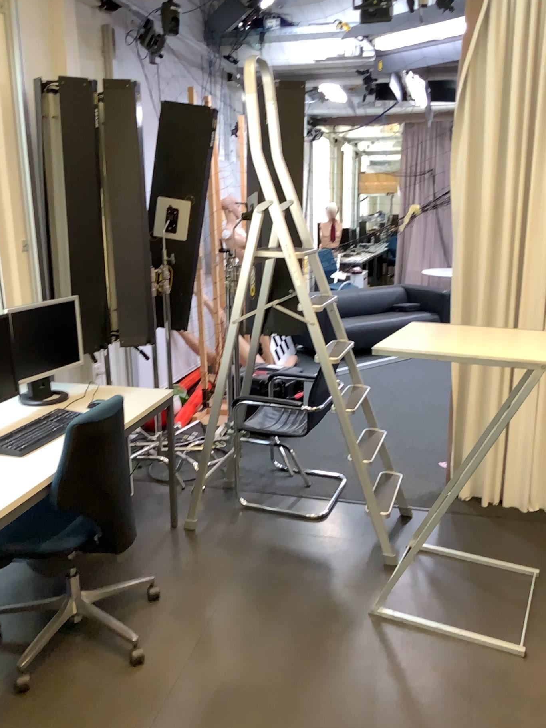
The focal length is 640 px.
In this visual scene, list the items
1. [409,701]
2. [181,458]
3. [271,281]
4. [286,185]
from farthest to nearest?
[181,458], [271,281], [286,185], [409,701]

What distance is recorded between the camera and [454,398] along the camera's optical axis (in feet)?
11.4

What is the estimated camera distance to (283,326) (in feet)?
11.5

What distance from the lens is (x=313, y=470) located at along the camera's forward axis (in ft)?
13.1

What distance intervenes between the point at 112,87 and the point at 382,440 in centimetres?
215

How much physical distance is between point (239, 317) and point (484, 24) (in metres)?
1.80

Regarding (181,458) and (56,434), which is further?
(181,458)

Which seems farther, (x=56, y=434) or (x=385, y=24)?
(x=385, y=24)

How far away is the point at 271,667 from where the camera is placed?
2282mm

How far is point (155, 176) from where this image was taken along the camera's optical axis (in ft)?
11.7

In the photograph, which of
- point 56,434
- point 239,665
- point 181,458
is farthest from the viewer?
point 181,458

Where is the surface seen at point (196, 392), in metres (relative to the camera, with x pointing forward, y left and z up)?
(4.71, 0.56, -0.21)

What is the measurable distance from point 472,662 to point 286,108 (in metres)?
2.66

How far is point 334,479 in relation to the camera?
3873 mm

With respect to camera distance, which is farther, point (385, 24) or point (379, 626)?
point (385, 24)

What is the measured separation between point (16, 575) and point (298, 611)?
46.5 inches

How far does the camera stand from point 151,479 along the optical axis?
3907 millimetres

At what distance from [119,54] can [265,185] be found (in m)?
1.95

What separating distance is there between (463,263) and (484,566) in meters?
1.46

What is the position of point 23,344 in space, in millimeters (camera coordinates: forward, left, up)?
(2798, 1100, 86)

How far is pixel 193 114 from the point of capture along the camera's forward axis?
366 centimetres

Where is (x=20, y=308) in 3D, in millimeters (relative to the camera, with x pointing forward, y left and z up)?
(2962, 1179, 258)

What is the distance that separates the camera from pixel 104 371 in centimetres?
377
